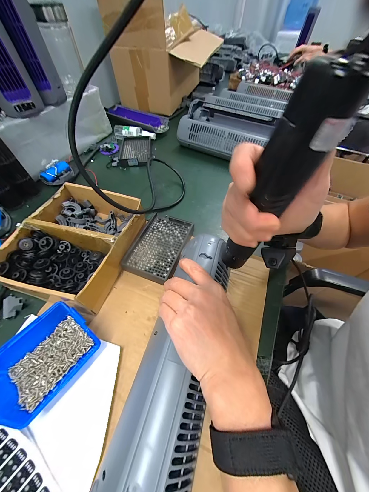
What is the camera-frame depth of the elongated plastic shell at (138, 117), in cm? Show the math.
Opposite edges: (107, 110), (169, 128)
True span across the line of sight: about 23.4 cm
Span in pixels = sqrt((169 - 107)^2 + (128 - 110)^2) = 65 px
Focal length: about 180 px
Distance = focal length * true span / span in pixels = 180 * 23.4 / 65 = 64.8 cm
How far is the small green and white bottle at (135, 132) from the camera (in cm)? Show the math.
Opposite edges: (114, 133), (155, 133)
True span across the line of sight: about 13.6 cm
Span in pixels = 155 - 114 = 41 px
Distance = focal length * true span / span in pixels = 180 * 13.6 / 41 = 59.7 cm
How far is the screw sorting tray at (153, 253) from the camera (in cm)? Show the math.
Opposite edges: (172, 217), (143, 277)
True span across the line of sight: about 12.8 cm
Span in pixels = sqrt((172 - 143)^2 + (277 - 217)^2) = 67 px
Distance = focal length * true span / span in pixels = 180 * 12.8 / 67 = 34.4 cm
